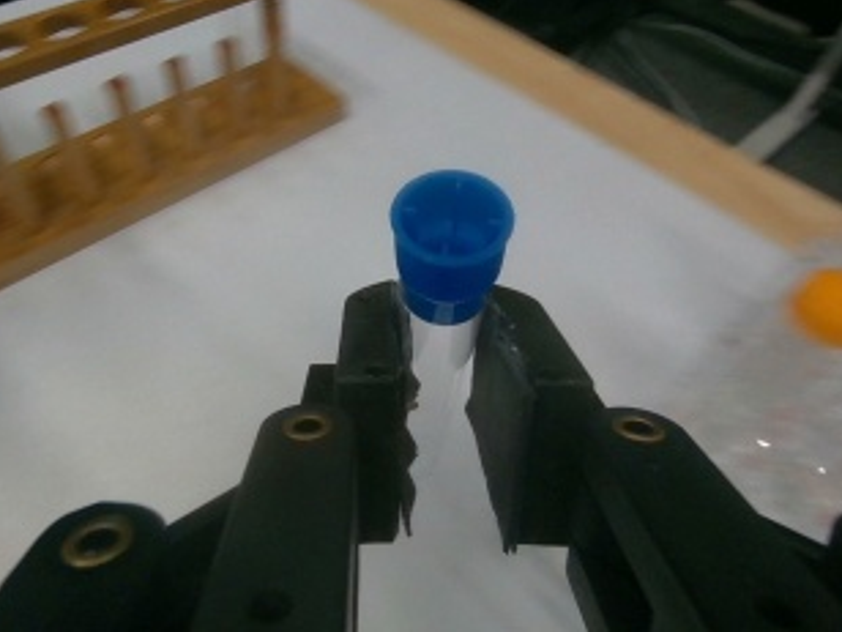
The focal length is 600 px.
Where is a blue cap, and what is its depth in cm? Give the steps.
Location: (449, 206)
Edges: (397, 247), (504, 247)
Span in pixels = 504 - 397 = 107 px
True span: about 1.2 cm
Depth = focal length * true span / span in pixels = 600 * 1.2 / 107 = 6.7 cm
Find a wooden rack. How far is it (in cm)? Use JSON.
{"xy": [4, 222], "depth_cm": 29.5}
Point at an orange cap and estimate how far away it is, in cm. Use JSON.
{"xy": [840, 310], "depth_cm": 15.6}
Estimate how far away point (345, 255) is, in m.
0.316
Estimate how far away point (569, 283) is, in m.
0.313
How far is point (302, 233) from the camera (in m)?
0.324
